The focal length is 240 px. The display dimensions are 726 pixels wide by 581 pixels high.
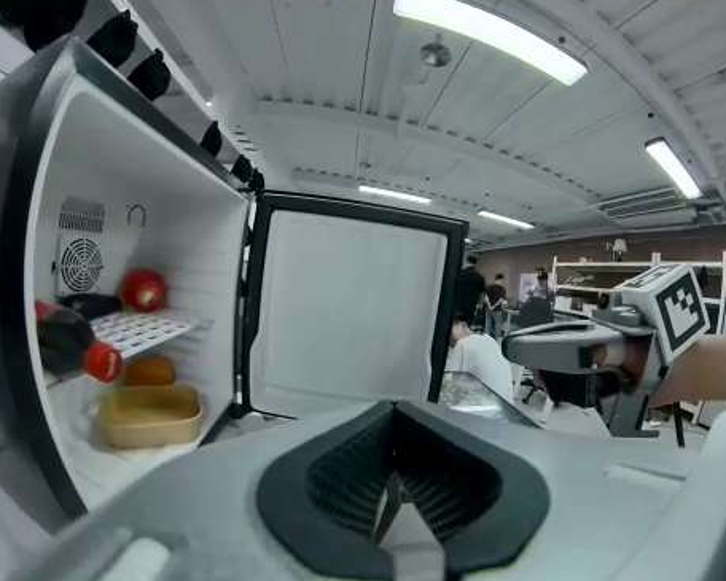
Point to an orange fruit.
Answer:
(150, 371)

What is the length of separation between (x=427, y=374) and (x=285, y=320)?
0.297m

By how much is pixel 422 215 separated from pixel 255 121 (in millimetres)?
3194

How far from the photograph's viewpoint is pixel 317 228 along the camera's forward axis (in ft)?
1.447

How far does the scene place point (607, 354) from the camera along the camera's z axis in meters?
0.138

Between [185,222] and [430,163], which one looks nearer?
[185,222]

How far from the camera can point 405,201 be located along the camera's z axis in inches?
166.47

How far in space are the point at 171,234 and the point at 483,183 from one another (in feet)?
13.603

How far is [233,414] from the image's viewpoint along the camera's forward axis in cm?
47.2

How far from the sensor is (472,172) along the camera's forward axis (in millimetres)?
3182

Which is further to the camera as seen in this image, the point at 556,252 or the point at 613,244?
the point at 556,252

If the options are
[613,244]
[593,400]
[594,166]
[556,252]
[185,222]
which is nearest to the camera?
[593,400]

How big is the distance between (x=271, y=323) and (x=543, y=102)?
2745 millimetres

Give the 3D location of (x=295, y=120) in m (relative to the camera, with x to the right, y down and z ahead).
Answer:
(-0.844, -2.005, 2.477)

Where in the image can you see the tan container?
[150,416]

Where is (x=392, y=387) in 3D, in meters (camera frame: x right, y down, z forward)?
(0.056, 0.194, 0.458)

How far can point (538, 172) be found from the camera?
258.5 cm

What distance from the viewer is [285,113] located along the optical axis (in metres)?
2.382

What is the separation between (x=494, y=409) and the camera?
2.616 feet

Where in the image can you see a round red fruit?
(142,292)

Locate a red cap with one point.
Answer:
[104, 362]
